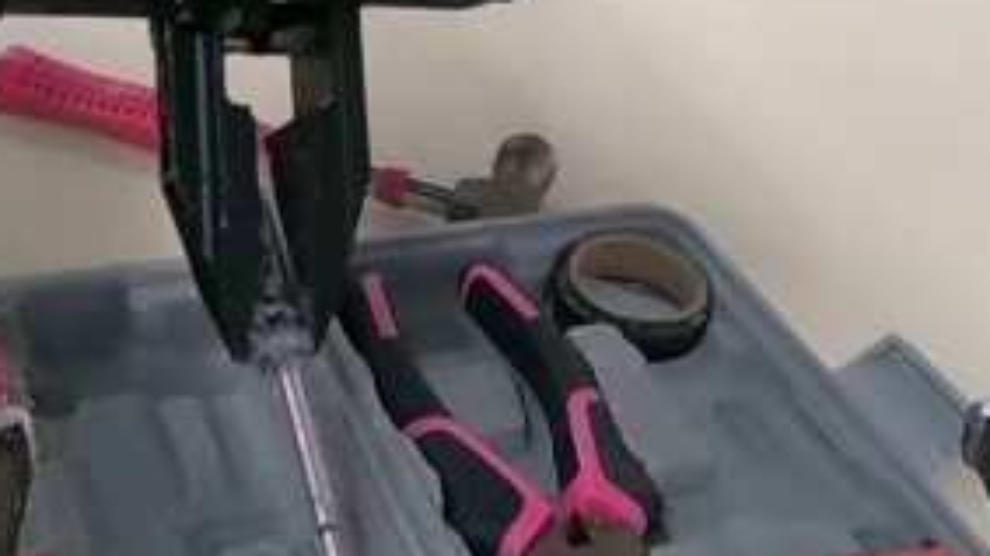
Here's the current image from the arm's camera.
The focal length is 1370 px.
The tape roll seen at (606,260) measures 4 cm across.
